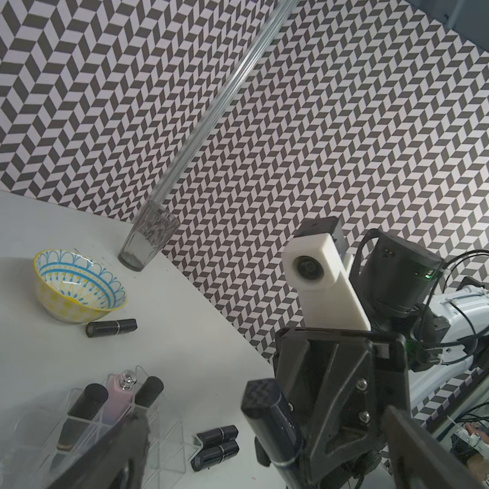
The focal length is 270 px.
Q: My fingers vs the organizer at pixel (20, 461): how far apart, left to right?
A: Maybe 197 millimetres to the left.
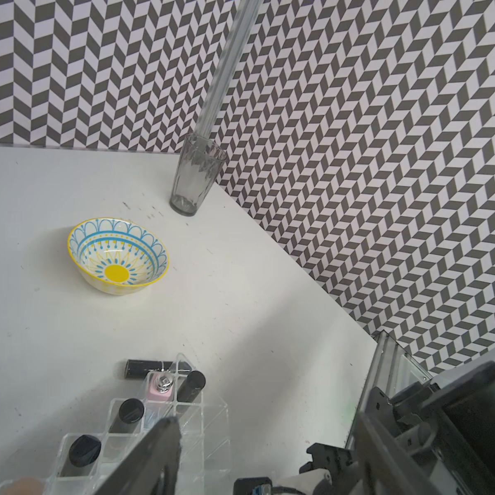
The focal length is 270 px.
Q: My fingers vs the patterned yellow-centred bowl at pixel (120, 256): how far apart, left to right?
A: Maybe 203 millimetres to the left.
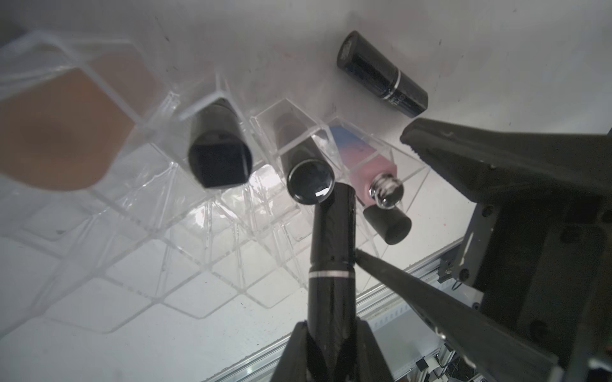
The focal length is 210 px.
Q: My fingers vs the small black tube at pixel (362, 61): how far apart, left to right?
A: Maybe 24 millimetres to the right.
